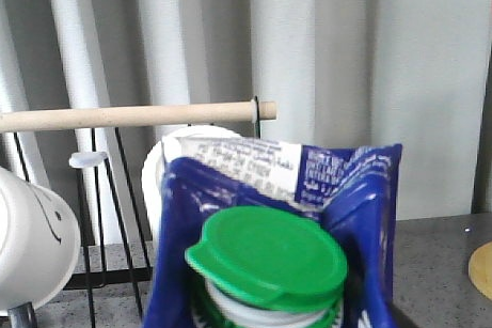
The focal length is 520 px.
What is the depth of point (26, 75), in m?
0.484
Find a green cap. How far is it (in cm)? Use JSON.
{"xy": [271, 258], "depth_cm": 10.1}
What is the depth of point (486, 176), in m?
0.585
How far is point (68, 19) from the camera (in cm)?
46.0
